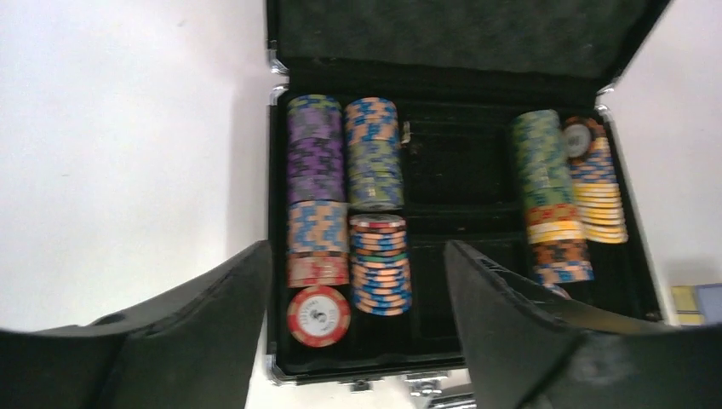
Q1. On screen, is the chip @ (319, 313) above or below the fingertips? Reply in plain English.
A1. In the image, the chip @ (319, 313) is below the fingertips.

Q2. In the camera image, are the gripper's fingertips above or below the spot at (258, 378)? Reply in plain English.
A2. The gripper's fingertips appear above the spot at (258, 378) in the camera image.

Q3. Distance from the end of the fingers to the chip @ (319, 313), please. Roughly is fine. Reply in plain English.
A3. 4 in away.

